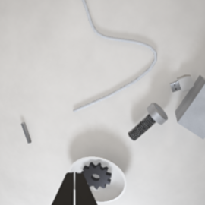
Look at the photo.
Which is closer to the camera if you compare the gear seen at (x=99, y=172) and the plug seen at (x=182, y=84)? Comparing the gear seen at (x=99, y=172) and the plug seen at (x=182, y=84), the smaller distance from the camera belongs to the plug.
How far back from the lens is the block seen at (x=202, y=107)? The block seen at (x=202, y=107) appears at a camera distance of 260 mm.
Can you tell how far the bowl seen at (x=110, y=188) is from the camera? The camera is separated from the bowl seen at (x=110, y=188) by 366 mm.
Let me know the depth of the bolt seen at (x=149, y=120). The distance from the camera to the bolt seen at (x=149, y=120) is 297 mm.
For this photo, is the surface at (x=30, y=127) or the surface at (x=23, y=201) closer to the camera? From the camera's viewpoint, the closer of the surface at (x=30, y=127) and the surface at (x=23, y=201) is the surface at (x=30, y=127).
